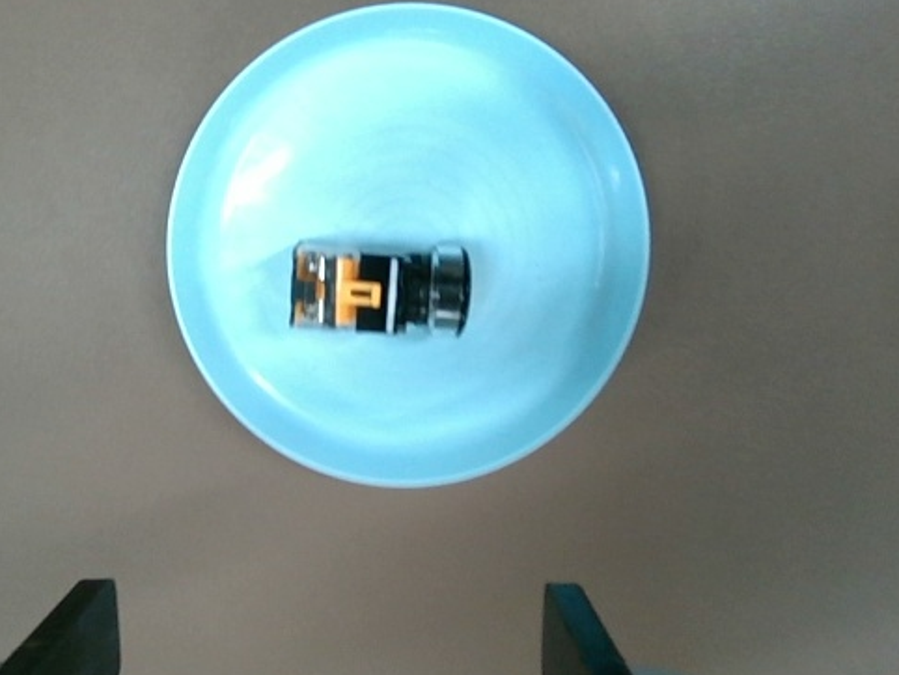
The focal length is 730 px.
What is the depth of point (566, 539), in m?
0.329
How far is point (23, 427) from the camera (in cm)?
31.3
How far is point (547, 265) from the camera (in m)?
0.293
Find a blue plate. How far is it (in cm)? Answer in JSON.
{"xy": [396, 125], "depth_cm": 27.9}
